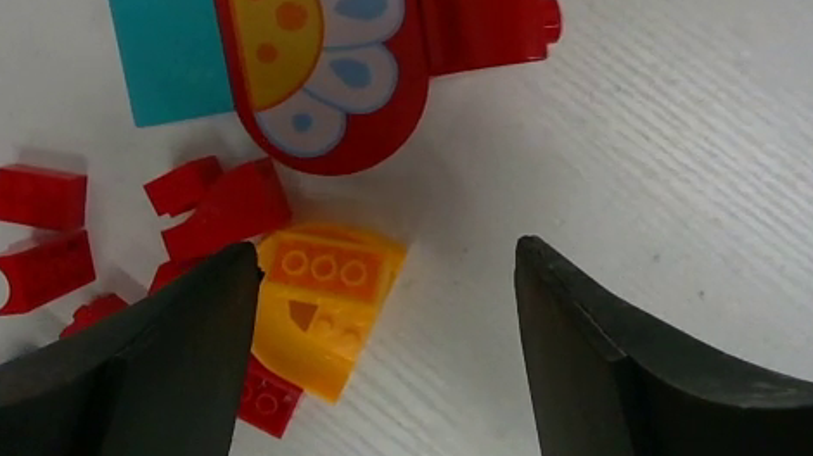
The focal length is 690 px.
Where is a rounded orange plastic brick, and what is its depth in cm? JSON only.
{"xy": [317, 296], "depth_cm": 18.2}
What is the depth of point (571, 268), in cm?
12.1
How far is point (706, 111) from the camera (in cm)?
17.5
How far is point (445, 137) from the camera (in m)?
0.185
